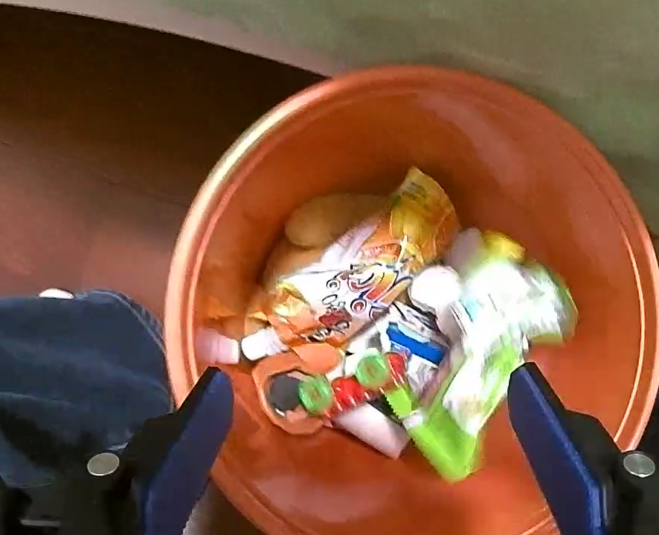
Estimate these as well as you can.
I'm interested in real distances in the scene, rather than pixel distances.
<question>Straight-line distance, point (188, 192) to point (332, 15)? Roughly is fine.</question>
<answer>The straight-line distance between point (188, 192) and point (332, 15) is 31 cm.</answer>
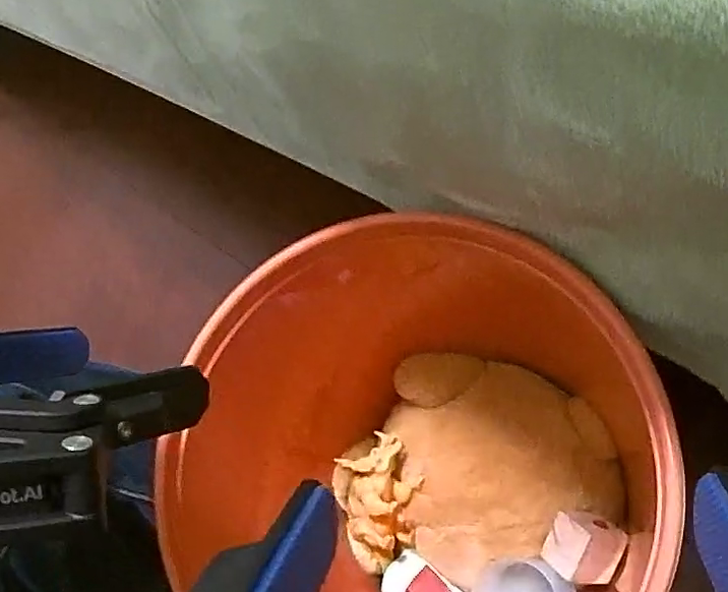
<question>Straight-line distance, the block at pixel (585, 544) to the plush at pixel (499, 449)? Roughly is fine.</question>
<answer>The straight-line distance between the block at pixel (585, 544) and the plush at pixel (499, 449) is 8 cm.</answer>
